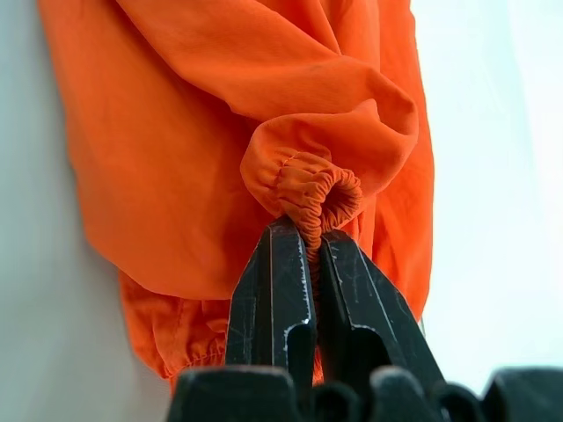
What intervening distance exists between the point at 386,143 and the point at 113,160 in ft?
0.268

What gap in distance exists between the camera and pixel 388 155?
3.91 inches

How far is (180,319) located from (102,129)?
2.60 inches

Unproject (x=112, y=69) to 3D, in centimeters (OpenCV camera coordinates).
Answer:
(-5.3, -4.5, 11.2)

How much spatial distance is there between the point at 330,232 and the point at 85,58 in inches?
3.77

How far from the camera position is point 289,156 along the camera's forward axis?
9.4cm

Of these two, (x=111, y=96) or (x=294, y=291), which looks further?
(x=111, y=96)

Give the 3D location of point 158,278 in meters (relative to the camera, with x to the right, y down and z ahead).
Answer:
(-0.037, 0.022, 0.107)

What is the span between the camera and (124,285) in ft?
0.407

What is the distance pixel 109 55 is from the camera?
0.112 m

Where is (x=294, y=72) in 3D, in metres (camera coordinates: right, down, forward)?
(0.005, -0.041, 0.105)

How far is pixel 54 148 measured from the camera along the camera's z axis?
0.412ft

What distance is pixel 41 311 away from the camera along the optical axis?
0.118m

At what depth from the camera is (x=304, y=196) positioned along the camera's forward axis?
0.274 ft

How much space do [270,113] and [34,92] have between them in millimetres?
90

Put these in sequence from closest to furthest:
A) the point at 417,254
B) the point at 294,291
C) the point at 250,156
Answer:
the point at 294,291 < the point at 250,156 < the point at 417,254

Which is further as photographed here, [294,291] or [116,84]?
[116,84]

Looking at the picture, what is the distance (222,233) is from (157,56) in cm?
6.3

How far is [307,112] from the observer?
0.338 feet

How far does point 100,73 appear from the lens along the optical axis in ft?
0.365

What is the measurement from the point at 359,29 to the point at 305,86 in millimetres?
42

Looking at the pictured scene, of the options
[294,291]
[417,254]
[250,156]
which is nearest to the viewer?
[294,291]

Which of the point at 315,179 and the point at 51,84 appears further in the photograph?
the point at 51,84
